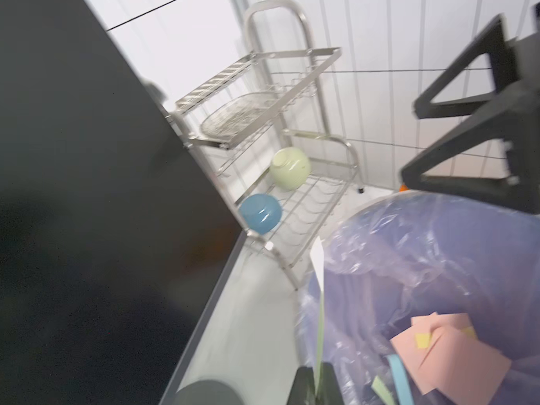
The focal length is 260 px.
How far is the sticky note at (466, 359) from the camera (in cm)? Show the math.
Physical span ≈ 7.0 cm
Edges: (445, 395), (478, 340)
Apparent span = √((478 − 445)² + (395 − 340)²) = 64 px
Distance = focal length × physical span / apparent span = 260 × 7.0 / 64 = 28.4 cm
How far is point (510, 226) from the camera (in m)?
0.239
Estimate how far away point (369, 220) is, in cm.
26.1
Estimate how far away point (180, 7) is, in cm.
50.6
